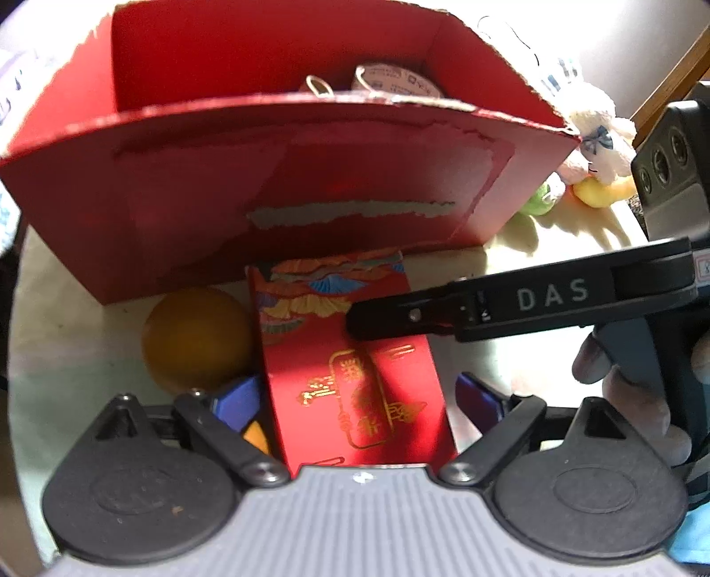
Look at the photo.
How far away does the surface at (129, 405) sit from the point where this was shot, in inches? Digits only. 3.0
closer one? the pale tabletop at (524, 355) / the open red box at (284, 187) open red box
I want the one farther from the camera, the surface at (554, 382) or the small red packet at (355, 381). surface at (554, 382)
